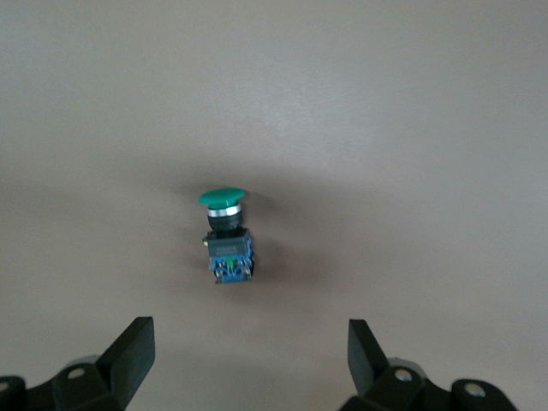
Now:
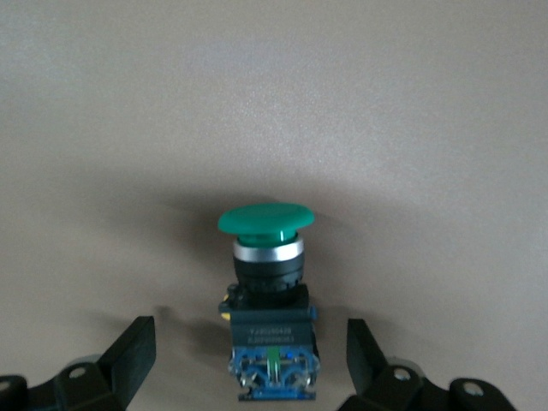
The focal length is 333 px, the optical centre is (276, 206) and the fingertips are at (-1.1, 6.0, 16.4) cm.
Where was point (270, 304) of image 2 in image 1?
[226, 236]
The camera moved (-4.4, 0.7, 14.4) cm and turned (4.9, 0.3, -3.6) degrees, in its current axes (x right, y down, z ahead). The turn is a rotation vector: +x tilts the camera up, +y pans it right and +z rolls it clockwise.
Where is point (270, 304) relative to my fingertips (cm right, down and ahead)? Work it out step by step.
Same point in image 1: (226, 236)
Lens distortion: small
Corrected for the turn = (226, 236) rotated by (-4.9, -0.3, 3.6) degrees = (221, 262)
Parallax in x = 221 − 270 = -49 px
Pixels from centre = 221 − 276 = -55 px
Depth = (focal length × move right − pixels from centre × move ahead) ÷ parallax = (333 × (-4.4) − (-55) × 14.4) ÷ (-49) = (-1465.2 − (-792)) ÷ (-49) = -673.2 ÷ (-49) = 13.7 cm
Right of the camera = (x − centre x) × depth ÷ focal length = (270 − 276) × 13.7 ÷ 333 = -0.2 cm
Down from the camera = (y − centre y) × depth ÷ focal length = (304 − 206) × 13.7 ÷ 333 = 4.0 cm
From the fingertips = (right, down, depth) − fingertips = (-0.2, 4.0, 13.7) − (-1.1, 6.0, 16.4) = (0.9, -2.0, -2.7) cm
Between the fingers? no
